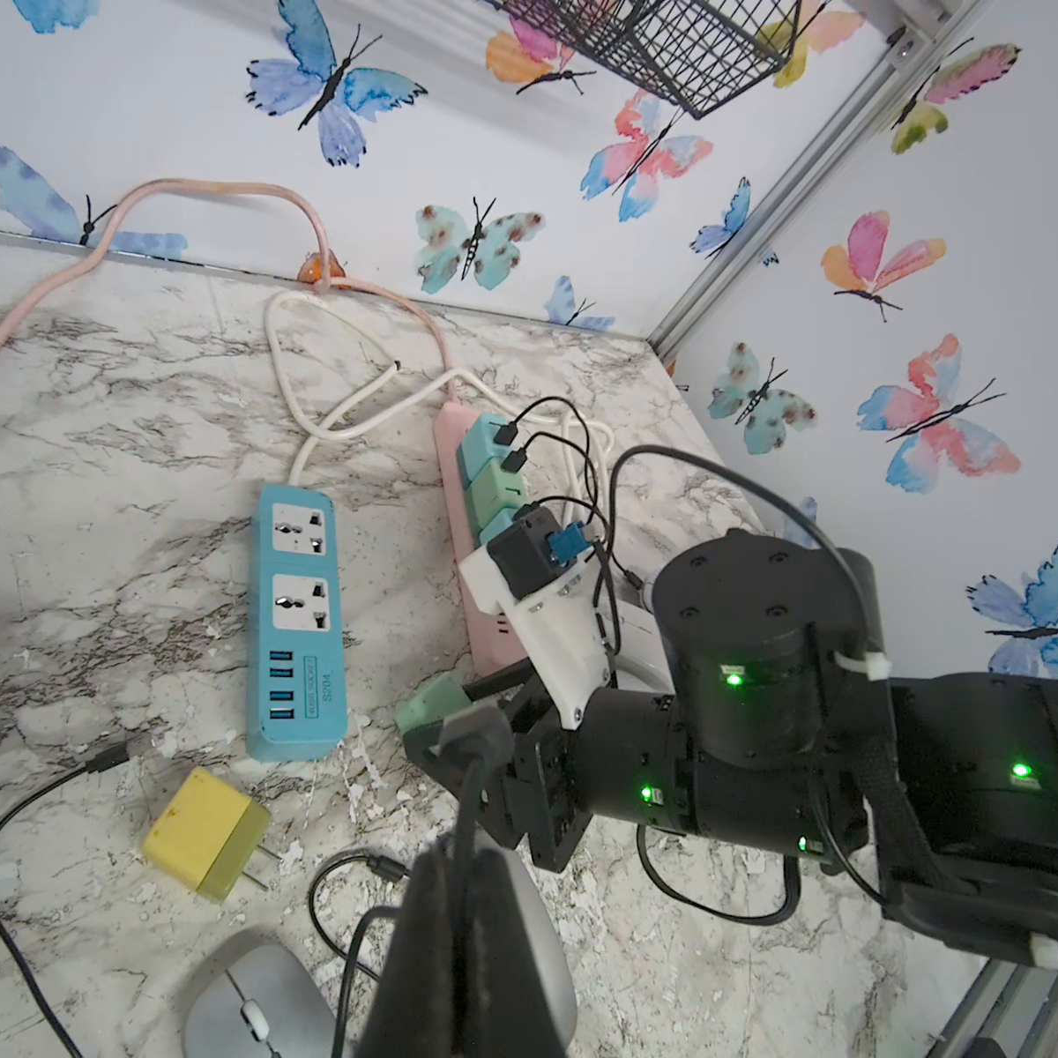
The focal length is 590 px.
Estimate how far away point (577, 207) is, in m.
0.643
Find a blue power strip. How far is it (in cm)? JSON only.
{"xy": [297, 677], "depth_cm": 33.1}
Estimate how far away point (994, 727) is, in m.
0.192
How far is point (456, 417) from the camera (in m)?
0.519
